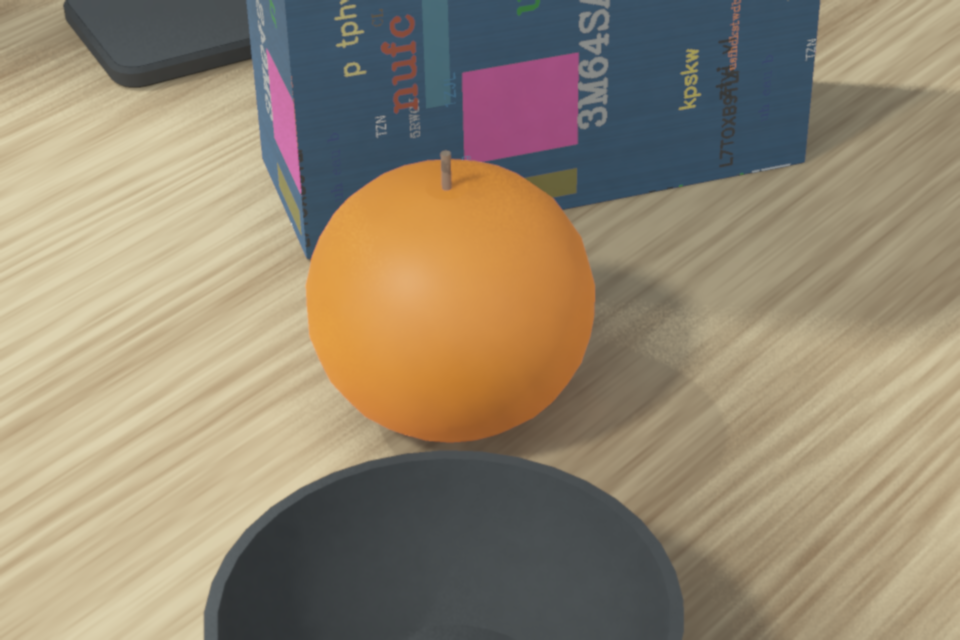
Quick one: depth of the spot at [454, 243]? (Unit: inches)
approx. 18.7 inches
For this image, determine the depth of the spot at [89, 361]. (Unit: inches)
approx. 21.5 inches
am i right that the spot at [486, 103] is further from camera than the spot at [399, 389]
yes
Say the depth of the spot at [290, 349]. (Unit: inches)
approx. 21.6 inches
